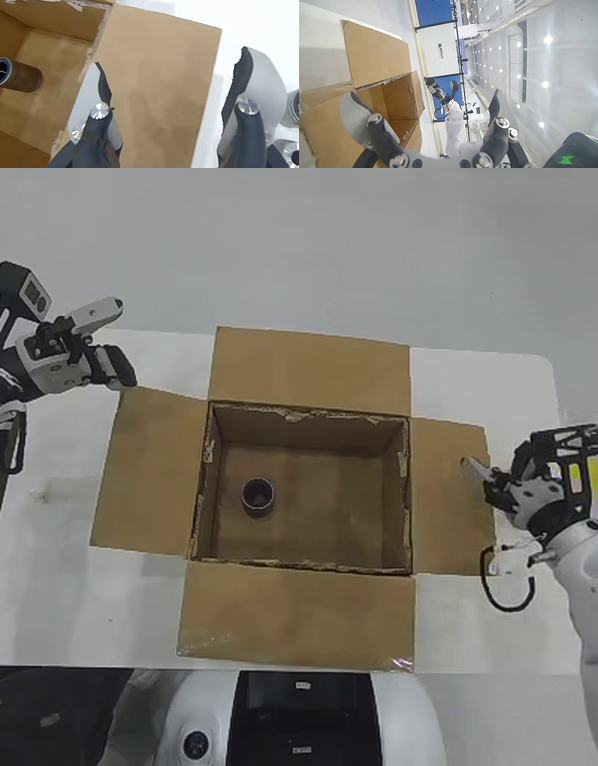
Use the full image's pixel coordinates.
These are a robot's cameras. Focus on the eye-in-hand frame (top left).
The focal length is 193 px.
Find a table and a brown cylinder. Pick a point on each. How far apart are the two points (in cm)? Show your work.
Table: at (286, 17), depth ≈ 34.0 cm
Brown cylinder: at (18, 75), depth ≈ 32.0 cm
Difference across the image ≈ 48.2 cm
Depth difference = 34.0 - 32.0 = 2.0 cm
Straight-line distance = √(difference across the image² + depth difference²) = √(48.2² + 2.0²) = 48.2 cm
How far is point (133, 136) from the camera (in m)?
0.163
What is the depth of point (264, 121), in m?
0.081
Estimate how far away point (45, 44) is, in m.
0.394
